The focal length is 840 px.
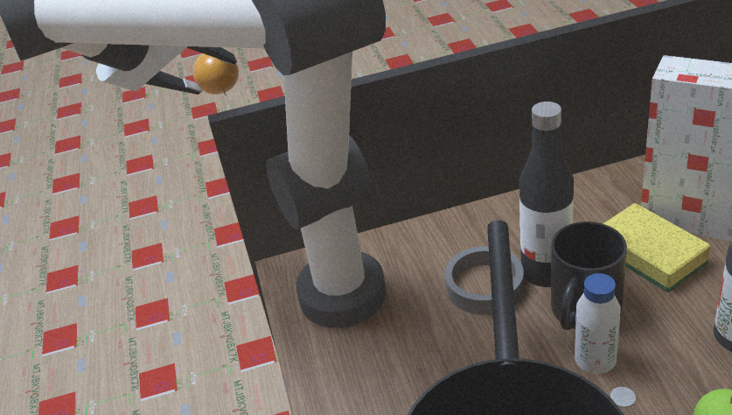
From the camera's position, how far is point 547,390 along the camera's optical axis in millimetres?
791

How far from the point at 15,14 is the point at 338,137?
0.379m

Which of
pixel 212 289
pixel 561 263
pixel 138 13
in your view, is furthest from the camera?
pixel 212 289

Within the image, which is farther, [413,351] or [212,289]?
[212,289]

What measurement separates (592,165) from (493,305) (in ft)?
1.831

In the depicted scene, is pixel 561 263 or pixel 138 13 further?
pixel 561 263

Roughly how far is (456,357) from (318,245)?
19.8 cm

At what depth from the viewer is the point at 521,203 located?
0.956m

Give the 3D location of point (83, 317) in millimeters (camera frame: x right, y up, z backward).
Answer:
(-751, -292, -2242)

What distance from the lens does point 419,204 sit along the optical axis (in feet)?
4.161

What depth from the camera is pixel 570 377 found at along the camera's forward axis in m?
0.763

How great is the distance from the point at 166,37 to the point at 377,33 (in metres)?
0.219

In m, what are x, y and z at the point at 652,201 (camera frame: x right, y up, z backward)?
(0.354, 0.007, -1.043)

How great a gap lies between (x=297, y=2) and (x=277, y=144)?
0.481m

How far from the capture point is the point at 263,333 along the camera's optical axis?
6.918 ft

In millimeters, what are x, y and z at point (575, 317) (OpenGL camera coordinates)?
(230, -121, -929)

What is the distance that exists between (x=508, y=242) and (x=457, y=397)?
175mm

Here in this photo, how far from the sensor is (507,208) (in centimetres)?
112.9

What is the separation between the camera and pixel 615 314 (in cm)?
85.1

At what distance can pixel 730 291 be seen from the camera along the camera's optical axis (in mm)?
856

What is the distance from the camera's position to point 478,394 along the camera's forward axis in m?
0.805

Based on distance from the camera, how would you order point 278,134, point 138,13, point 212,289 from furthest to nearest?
point 212,289 > point 278,134 > point 138,13

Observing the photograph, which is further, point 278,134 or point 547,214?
point 278,134
